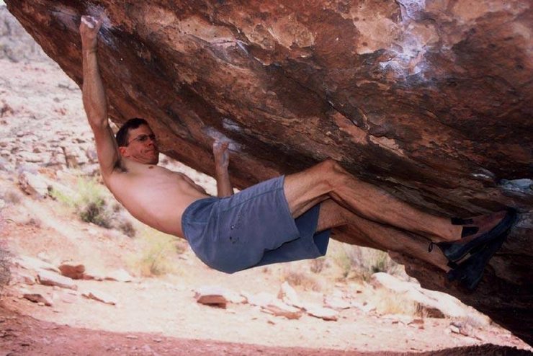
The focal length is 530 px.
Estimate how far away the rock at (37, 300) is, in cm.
594.9
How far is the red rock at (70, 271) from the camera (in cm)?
768.4
